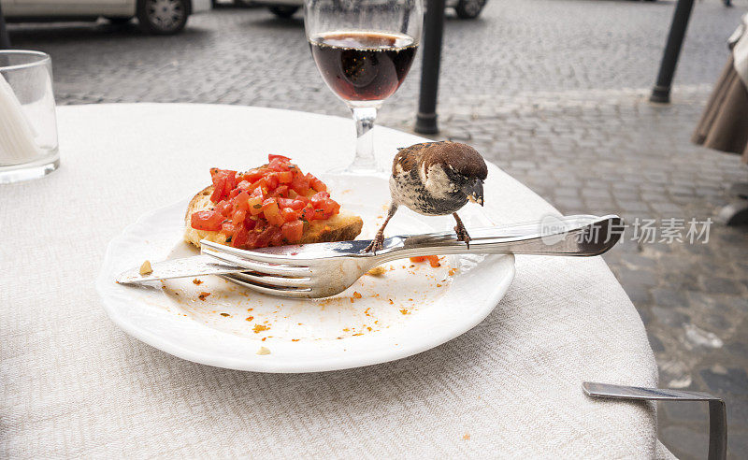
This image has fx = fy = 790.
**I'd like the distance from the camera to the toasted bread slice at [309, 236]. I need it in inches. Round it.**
17

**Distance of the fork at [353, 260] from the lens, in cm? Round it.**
38

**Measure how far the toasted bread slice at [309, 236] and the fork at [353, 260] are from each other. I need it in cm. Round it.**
5

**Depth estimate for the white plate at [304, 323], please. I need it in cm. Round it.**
37

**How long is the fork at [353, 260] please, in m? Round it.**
0.20

